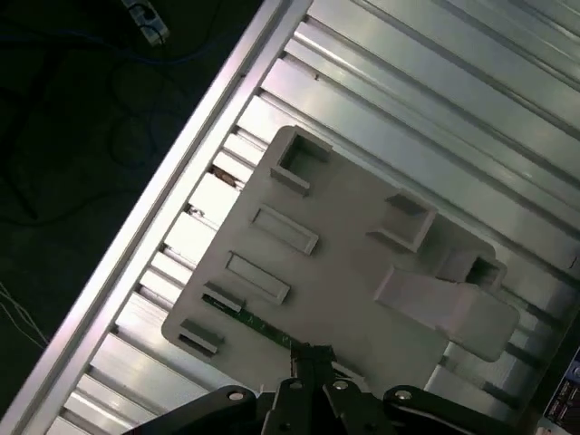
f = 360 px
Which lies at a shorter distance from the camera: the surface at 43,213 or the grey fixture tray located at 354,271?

The grey fixture tray located at 354,271

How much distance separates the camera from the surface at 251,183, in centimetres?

30.3 cm

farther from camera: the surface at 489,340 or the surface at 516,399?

The surface at 516,399

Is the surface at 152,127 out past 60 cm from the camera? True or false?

True

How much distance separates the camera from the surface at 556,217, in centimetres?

31.9 cm

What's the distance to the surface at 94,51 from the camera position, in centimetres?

113.5 cm

